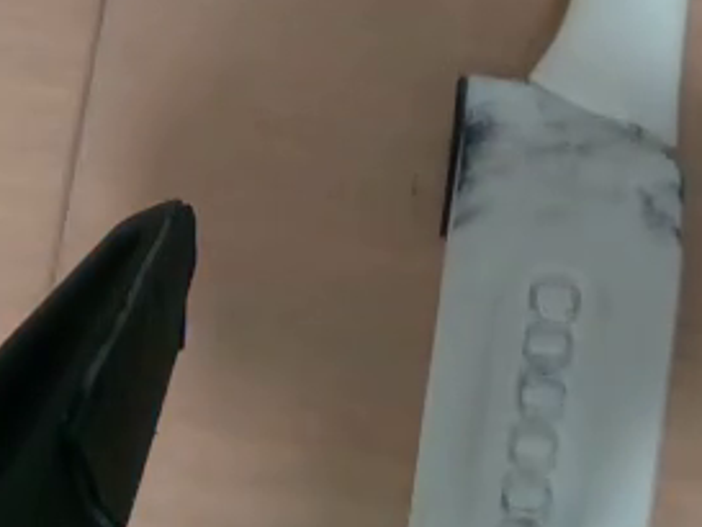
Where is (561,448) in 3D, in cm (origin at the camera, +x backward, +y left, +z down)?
(-15.6, -4.0, 3.5)

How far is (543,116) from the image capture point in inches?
6.39

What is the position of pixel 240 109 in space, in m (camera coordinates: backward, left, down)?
(-0.185, 0.023, -0.033)

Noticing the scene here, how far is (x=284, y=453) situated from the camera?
0.570 ft

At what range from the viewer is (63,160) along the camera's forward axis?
186mm

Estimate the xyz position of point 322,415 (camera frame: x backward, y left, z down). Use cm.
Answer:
(-17.4, 0.5, 3.1)

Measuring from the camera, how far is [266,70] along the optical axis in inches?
7.30

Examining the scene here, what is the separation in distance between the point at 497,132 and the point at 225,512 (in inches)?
3.68

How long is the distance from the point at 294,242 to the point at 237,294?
1.6 centimetres

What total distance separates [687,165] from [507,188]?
0.04m

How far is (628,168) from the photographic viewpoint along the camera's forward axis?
0.528 ft

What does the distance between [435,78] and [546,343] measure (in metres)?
0.06

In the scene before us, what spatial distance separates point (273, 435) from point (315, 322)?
0.080 ft

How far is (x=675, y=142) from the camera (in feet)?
0.55

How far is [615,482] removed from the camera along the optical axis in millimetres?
158

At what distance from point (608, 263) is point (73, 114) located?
0.12 m

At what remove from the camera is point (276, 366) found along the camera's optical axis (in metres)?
0.18

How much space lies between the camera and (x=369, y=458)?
172mm
